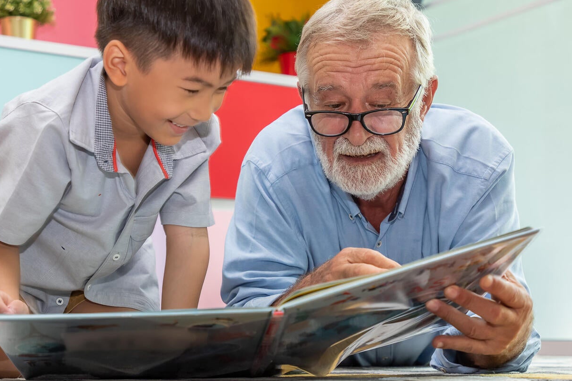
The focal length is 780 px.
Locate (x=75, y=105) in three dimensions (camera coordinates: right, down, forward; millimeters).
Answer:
(-351, -141, 1286)

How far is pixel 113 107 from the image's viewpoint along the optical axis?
1346mm

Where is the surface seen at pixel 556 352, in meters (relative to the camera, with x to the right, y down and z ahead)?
(1.05, 0.63, 3.08)

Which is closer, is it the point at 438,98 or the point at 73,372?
the point at 73,372

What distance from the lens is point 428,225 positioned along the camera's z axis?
1.46 metres

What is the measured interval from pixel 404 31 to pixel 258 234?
1.50 ft

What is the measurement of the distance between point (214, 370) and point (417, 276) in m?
0.28

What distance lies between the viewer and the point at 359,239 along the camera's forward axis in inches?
58.4

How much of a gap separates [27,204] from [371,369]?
0.66m

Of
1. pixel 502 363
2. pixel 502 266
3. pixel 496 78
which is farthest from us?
pixel 496 78

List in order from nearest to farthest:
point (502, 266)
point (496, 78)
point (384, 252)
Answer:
point (502, 266) → point (384, 252) → point (496, 78)

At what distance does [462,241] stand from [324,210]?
25 cm

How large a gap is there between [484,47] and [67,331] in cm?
306

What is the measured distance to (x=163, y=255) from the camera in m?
2.70

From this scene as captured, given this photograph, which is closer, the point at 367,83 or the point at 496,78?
the point at 367,83

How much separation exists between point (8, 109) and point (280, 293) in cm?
55

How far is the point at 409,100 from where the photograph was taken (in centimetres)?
142

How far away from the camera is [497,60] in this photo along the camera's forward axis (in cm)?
342

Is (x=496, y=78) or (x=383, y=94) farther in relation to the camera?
(x=496, y=78)

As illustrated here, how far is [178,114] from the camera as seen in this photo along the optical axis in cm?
125

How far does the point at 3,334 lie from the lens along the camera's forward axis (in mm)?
730

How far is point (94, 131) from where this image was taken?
1279 millimetres

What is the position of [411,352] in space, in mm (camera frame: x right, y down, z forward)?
(246, 319, 1546)
